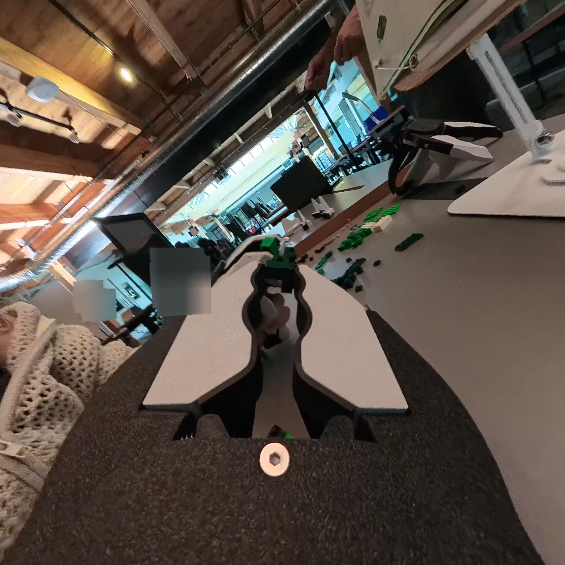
The spot at pixel 556,196 sits 22 cm from the camera.
In this photo, of the spot at pixel 23,213 and the spot at pixel 106,161, the more distant one is the spot at pixel 106,161.
The range from the camera to the spot at pixel 85,18 is 259 cm.
From the lens, the spot at pixel 23,224 is about 400 cm away.
The spot at pixel 468,440 appears at a camera distance of 6 cm.
